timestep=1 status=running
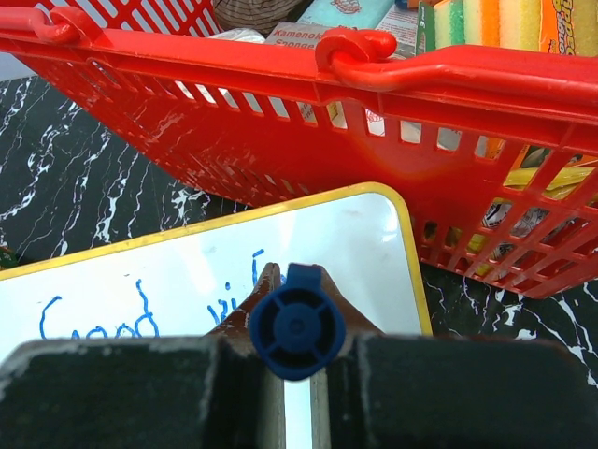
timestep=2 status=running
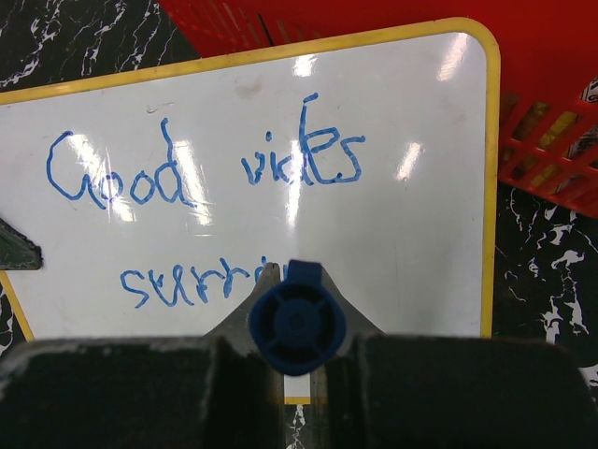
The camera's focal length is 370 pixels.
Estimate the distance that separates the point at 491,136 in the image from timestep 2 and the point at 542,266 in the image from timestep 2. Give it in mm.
137
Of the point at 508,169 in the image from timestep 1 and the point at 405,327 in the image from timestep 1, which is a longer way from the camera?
point at 405,327 in the image from timestep 1
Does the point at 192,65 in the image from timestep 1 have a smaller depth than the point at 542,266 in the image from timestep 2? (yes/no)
yes
